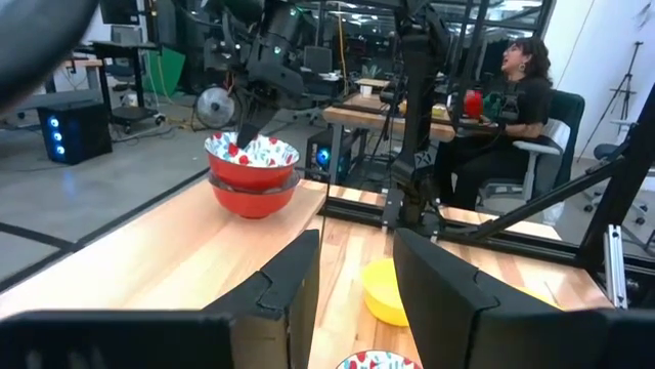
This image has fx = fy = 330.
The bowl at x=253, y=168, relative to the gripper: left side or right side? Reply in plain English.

In the photo, the bowl at x=253, y=168 is found to the left of the gripper.

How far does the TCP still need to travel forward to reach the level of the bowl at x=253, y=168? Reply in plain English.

Along the gripper's pointing direction, the bowl at x=253, y=168 lies ahead of the fingertips by 0.283 meters.

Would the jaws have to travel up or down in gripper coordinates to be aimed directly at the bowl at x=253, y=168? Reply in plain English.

In the end effector's frame, pointing straight at the bowl at x=253, y=168 requires the gripper to move down.

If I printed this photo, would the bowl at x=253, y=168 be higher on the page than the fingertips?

Yes.

